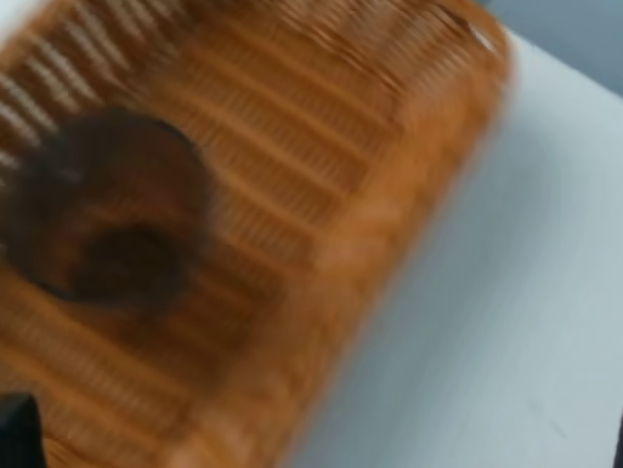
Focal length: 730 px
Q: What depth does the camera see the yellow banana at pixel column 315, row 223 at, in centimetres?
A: can't see any yellow banana
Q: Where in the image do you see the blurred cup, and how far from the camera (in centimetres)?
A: column 108, row 226, 33.4 cm
